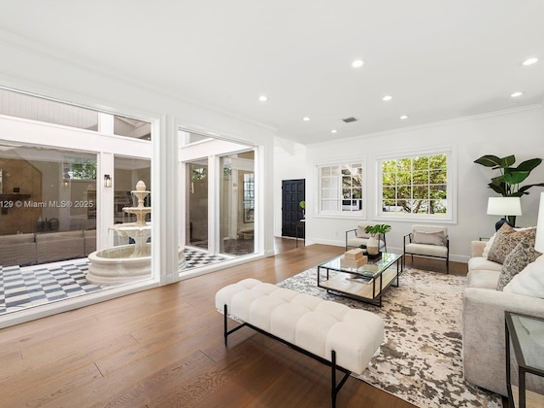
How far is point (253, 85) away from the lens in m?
3.40

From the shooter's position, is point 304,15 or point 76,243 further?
point 76,243

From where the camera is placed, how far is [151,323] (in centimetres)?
252

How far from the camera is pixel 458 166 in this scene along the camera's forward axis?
184 inches

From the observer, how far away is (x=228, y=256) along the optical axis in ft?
18.4

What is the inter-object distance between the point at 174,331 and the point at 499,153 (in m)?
5.75

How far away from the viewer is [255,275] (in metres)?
4.07

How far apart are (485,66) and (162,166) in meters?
4.25

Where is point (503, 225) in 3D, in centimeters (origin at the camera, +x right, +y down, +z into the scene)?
(285, 27, 297)

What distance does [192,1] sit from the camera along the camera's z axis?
200cm

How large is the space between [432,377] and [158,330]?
2.30m

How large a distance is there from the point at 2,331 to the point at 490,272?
487cm

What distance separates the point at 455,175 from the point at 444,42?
3154 millimetres

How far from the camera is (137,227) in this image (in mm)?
4083

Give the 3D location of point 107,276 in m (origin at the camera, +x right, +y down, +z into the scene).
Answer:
(-2.42, 1.07, 3.74)

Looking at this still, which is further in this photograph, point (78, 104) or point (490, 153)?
point (490, 153)

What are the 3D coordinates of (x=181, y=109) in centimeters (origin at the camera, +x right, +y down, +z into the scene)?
(-137, -143, 382)

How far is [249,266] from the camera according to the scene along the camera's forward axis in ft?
15.1

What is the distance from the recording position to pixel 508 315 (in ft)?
4.46

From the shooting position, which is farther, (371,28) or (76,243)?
(76,243)

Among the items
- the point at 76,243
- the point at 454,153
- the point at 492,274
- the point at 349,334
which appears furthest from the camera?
the point at 454,153

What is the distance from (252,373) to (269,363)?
0.55 ft

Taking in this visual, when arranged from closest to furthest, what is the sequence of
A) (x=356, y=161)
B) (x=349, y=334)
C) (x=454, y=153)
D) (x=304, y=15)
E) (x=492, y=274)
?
(x=349, y=334)
(x=304, y=15)
(x=492, y=274)
(x=454, y=153)
(x=356, y=161)
